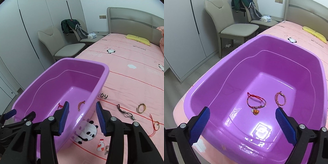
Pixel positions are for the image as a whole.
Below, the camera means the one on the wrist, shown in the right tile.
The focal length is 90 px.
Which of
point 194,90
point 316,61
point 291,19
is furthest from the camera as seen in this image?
point 291,19

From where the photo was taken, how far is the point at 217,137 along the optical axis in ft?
0.32

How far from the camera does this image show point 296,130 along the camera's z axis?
6.2 centimetres

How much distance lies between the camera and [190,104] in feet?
0.41

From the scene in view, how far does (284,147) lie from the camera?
168mm

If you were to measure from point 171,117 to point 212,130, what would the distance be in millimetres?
1120

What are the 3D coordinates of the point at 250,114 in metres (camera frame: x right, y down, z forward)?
(0.017, 0.113, 0.298)

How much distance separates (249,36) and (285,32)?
41.8cm

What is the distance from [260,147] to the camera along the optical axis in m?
0.23

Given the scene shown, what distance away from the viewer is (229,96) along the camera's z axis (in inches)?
10.26

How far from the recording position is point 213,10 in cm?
69.4

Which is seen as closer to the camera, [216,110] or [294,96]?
[216,110]

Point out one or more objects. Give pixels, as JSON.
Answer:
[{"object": "purple tub", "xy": [320, 68]}]

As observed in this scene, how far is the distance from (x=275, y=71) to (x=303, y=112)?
8.86 inches

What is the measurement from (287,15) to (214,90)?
5.913 feet

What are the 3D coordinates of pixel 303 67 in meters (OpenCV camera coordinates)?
(0.223, -0.059, 0.288)

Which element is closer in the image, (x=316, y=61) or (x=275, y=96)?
(x=316, y=61)

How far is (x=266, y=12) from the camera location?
1463 mm
